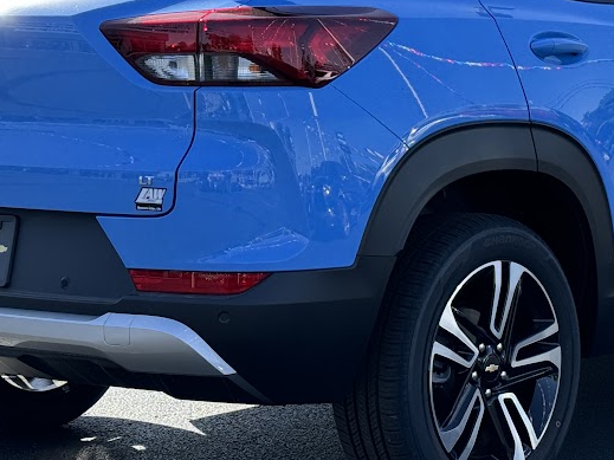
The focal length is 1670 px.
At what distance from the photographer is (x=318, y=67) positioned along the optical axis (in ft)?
12.8

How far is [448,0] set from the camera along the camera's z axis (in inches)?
166

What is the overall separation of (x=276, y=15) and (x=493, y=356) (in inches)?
45.6

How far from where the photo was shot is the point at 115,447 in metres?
5.34

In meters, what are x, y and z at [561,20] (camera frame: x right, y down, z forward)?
(0.69, -0.57, 4.49)

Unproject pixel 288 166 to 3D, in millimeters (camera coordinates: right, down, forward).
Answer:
(-43, -147, 3866)

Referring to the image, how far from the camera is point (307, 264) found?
392 centimetres

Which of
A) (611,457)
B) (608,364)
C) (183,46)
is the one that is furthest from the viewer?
(608,364)

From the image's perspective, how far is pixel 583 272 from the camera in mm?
4689

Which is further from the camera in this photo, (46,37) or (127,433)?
(127,433)

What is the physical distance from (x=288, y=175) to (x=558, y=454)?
1.54m

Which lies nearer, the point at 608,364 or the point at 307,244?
the point at 307,244

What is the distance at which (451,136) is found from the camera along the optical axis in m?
4.15

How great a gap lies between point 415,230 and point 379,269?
301mm

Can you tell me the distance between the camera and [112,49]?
396cm

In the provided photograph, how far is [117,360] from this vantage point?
3.94 m

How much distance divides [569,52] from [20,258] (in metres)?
1.54

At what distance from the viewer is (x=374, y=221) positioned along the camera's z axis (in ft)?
13.1

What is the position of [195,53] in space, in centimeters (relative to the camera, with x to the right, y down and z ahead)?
(-26, -41, 388)

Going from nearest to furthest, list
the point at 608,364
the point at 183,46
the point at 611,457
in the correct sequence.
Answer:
the point at 183,46, the point at 611,457, the point at 608,364

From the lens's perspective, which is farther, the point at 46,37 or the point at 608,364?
the point at 608,364

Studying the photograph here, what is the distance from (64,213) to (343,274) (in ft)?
2.22

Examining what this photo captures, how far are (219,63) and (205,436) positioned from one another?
6.28ft
